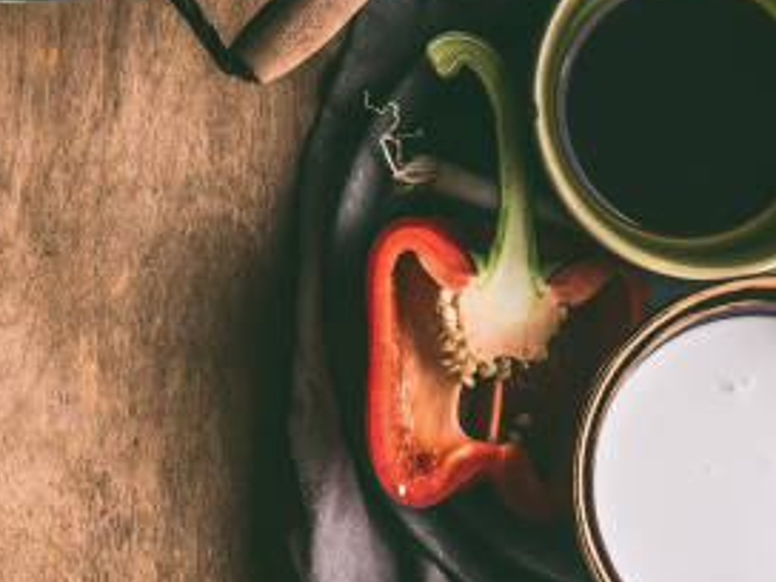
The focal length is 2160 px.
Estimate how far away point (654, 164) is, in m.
0.489
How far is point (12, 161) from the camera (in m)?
0.525
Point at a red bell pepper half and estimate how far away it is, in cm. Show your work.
Position in the image: (486, 338)
Endpoints: (475, 480), (497, 58)
Apparent size = sqrt((497 - 475)**2 + (480 - 58)**2) = 423 px
Physical size ~ 9.8 cm
Depth = focal length * physical size / apparent size = 2160 * 9.8 / 423 = 50.0 cm
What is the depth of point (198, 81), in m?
0.527
